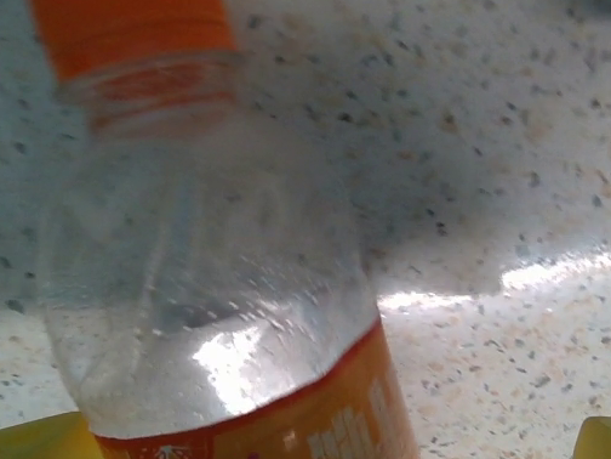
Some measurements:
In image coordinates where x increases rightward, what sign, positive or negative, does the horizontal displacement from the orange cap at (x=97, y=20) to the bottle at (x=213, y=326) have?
Positive.

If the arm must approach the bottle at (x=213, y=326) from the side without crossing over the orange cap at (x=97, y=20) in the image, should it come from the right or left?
Right.

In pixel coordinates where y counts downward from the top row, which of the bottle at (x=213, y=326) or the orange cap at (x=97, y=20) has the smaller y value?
The orange cap.

